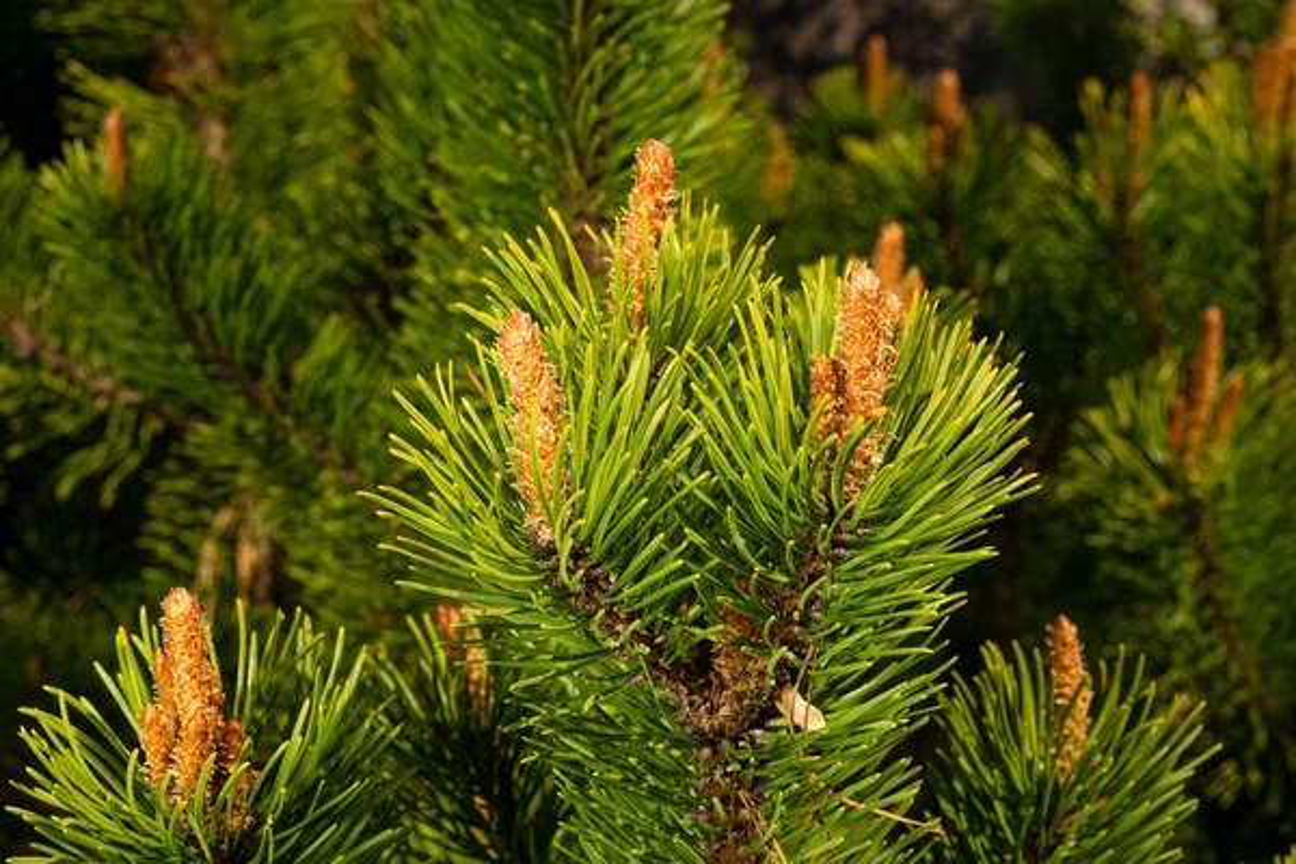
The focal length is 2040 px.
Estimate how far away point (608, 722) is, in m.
0.389
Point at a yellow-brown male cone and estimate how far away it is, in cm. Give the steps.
Location: (865, 363)
Edges: (856, 497), (867, 268)
Span in pixels = sqrt((867 - 856)**2 + (497 - 268)**2) = 229 px
Real span ~ 3.9 cm
Distance = focal length * real span / span in pixels = 2040 * 3.9 / 229 = 34.7 cm
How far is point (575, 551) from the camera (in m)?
0.359
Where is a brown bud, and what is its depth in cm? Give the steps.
Location: (191, 713)
Edges: (173, 590), (227, 828)
Span in pixels = sqrt((227 - 173)**2 + (828 - 590)**2) = 244 px
Real span ~ 4.3 cm
Distance = focal length * real span / span in pixels = 2040 * 4.3 / 244 = 36.0 cm
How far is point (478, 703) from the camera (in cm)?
45.0
